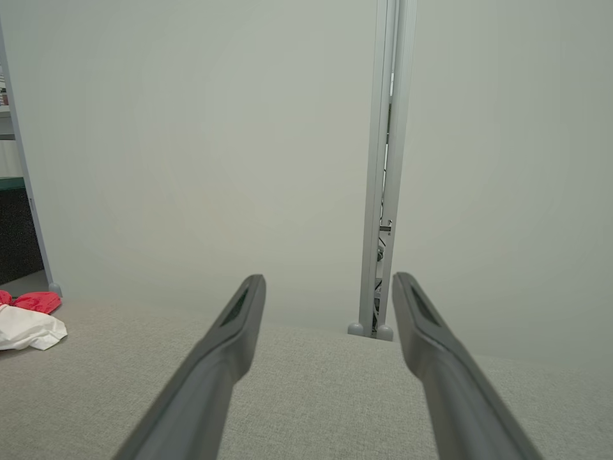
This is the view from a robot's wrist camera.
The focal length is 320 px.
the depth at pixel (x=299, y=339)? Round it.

47 cm

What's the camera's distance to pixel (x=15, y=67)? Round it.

88 cm

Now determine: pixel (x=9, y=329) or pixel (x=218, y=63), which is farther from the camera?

Pixel (x=218, y=63)

